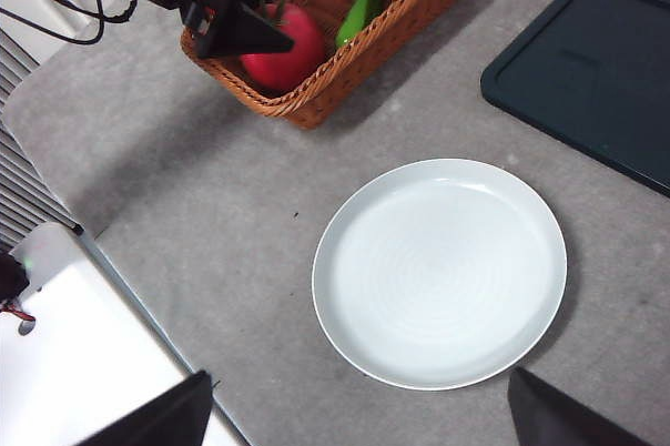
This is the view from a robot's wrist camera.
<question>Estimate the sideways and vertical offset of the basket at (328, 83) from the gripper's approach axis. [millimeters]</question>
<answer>Left by 27 millimeters / up by 62 millimeters.</answer>
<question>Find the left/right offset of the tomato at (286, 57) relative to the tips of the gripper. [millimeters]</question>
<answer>Left by 66 millimeters.</answer>
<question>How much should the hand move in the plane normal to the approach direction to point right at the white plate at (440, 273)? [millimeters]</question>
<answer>Right by 60 millimeters / down by 70 millimeters.</answer>
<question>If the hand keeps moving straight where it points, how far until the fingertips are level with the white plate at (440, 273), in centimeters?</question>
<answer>24.5 centimeters.</answer>
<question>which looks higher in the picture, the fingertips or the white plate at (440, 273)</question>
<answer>The white plate at (440, 273).</answer>
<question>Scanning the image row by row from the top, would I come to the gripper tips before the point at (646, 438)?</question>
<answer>Yep.</answer>
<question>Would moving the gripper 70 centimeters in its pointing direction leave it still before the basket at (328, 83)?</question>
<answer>Nope.</answer>
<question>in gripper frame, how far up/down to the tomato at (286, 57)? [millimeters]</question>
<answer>Up by 83 millimeters.</answer>
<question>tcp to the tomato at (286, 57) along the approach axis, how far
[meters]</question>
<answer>0.383 meters.</answer>
